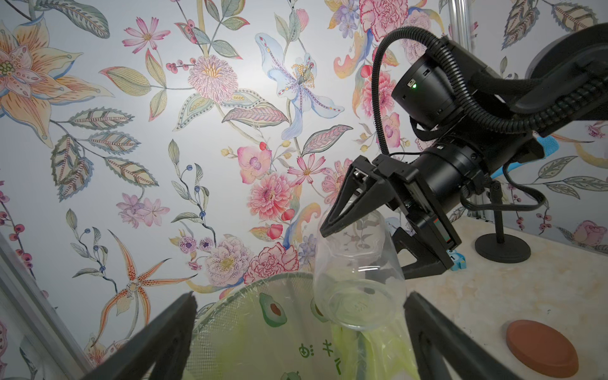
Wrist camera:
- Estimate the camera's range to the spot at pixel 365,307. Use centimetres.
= 17.5
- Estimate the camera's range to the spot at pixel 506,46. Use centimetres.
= 58.3
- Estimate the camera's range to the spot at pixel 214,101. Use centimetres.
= 48.5
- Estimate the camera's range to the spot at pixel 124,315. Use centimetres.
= 48.3
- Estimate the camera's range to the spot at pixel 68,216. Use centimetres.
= 42.8
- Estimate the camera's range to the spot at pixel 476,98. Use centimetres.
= 19.1
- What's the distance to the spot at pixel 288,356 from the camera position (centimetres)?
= 33.3
